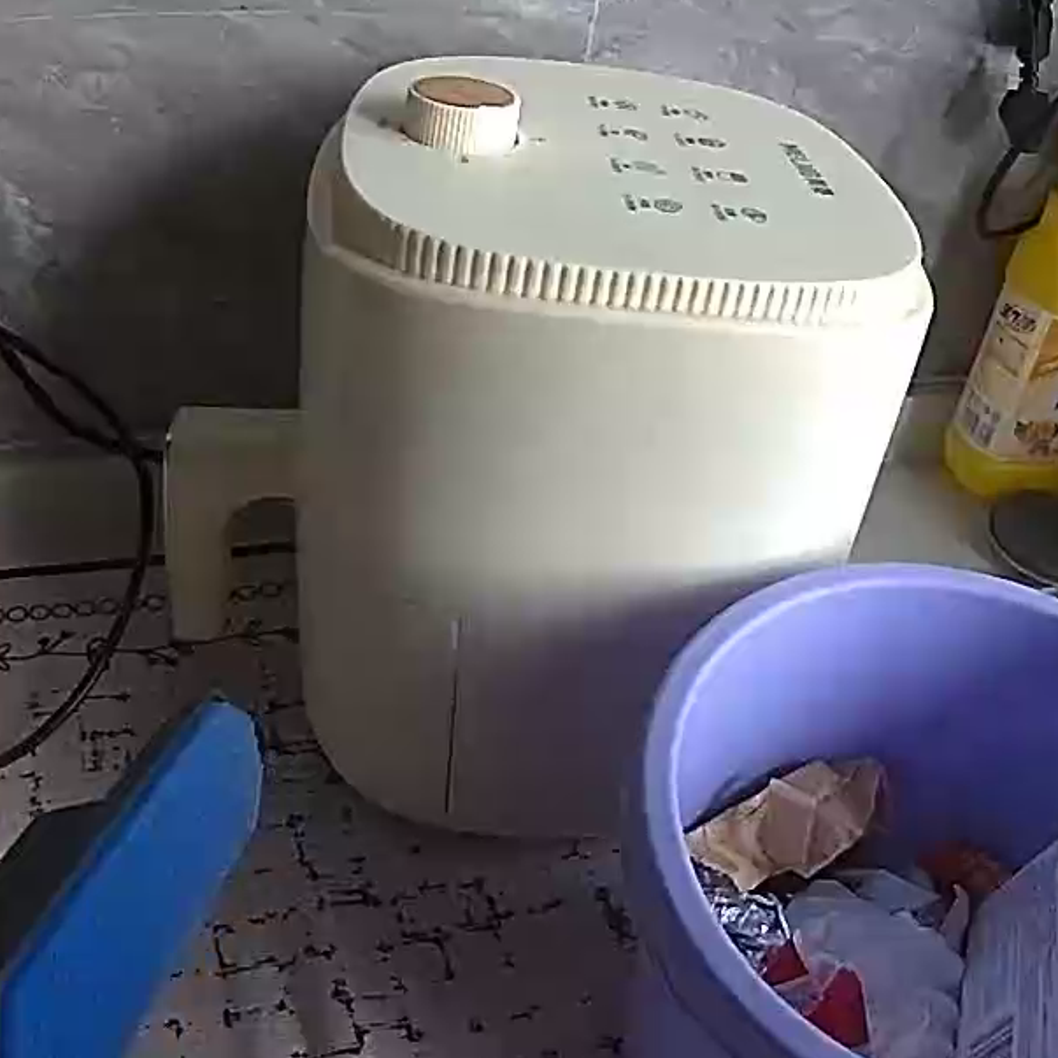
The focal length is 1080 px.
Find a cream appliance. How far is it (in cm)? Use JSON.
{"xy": [597, 428], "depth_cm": 29.8}
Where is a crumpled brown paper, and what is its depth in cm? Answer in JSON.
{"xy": [799, 814], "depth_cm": 34.0}
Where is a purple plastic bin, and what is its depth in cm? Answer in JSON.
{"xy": [772, 1043], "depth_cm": 19.9}
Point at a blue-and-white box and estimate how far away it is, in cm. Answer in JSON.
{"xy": [1053, 964], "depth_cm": 28.2}
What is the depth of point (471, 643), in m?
0.335
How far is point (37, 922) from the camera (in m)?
0.069
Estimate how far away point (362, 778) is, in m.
0.391
